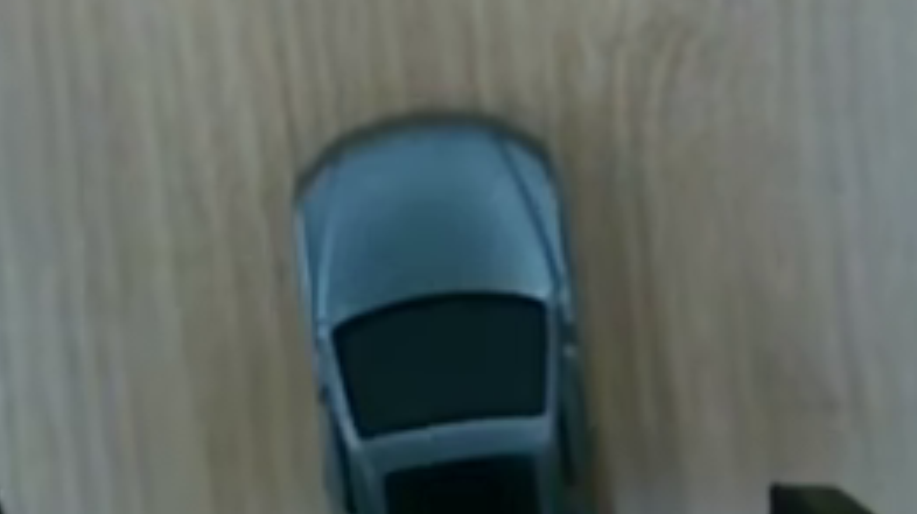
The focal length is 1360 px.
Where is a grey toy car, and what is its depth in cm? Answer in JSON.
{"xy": [439, 291], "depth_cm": 12.5}
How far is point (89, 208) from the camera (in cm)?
14.3
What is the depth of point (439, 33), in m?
0.14
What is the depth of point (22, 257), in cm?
14.4
